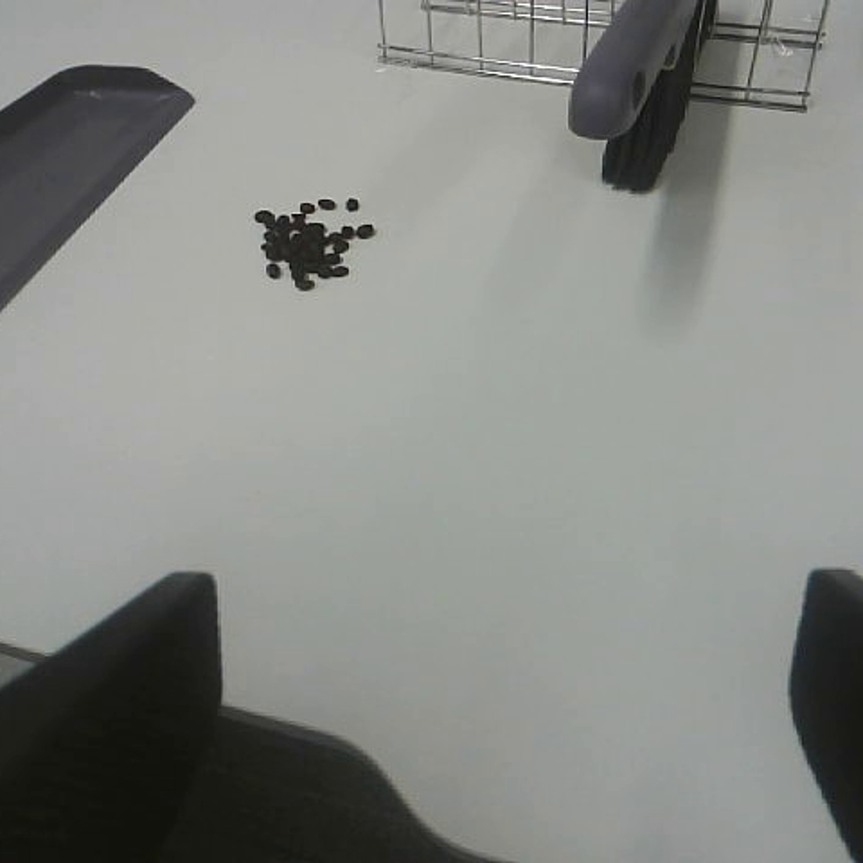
gap between jaw tips and the beans at x=304, y=249? Use inches.

16.9 in

